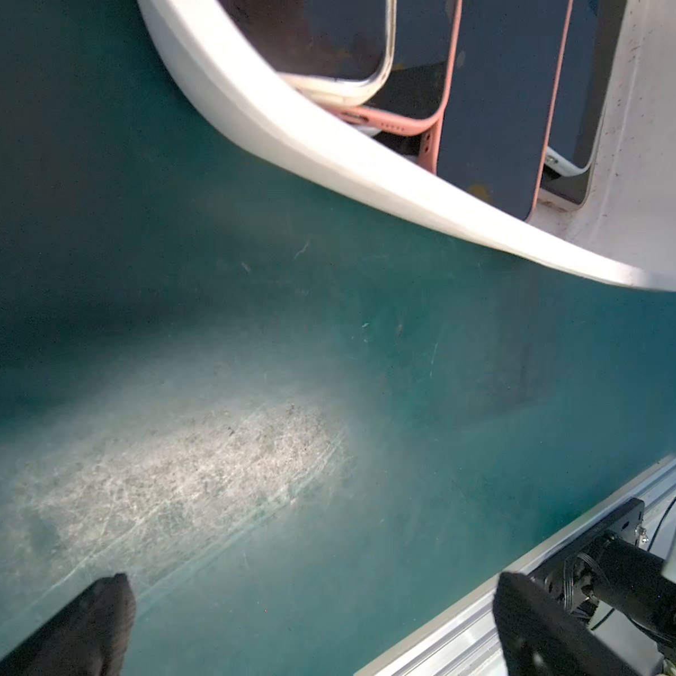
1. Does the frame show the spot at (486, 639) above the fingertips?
No
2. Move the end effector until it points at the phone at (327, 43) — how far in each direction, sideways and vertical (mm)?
Right 4 millimeters, then up 119 millimeters
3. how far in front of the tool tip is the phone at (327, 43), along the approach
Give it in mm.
Roughly 88 millimeters
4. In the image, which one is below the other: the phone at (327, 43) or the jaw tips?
The jaw tips
